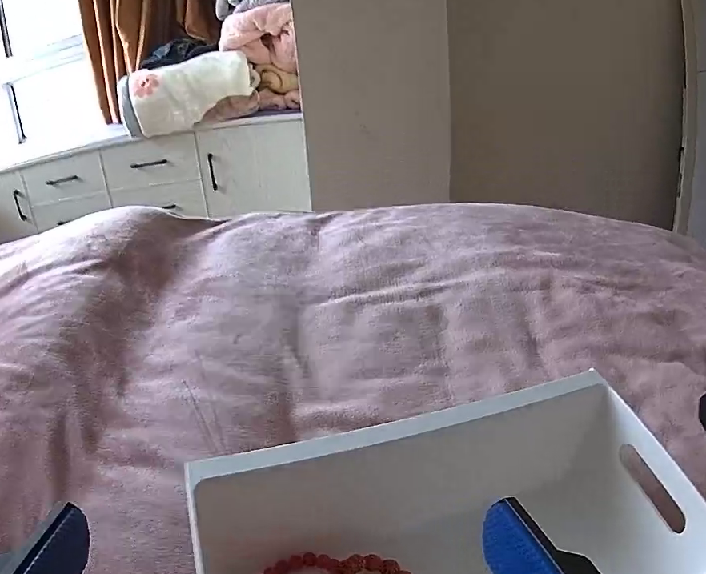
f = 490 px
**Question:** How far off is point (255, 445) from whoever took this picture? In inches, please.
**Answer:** 15.1 in

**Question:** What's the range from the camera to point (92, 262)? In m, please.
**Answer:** 0.583 m

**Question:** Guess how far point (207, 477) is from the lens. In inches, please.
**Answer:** 9.6 in

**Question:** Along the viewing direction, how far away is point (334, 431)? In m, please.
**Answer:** 0.407 m

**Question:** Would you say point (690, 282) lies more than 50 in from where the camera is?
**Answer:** no

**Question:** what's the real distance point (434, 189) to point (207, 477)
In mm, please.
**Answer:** 1204 mm

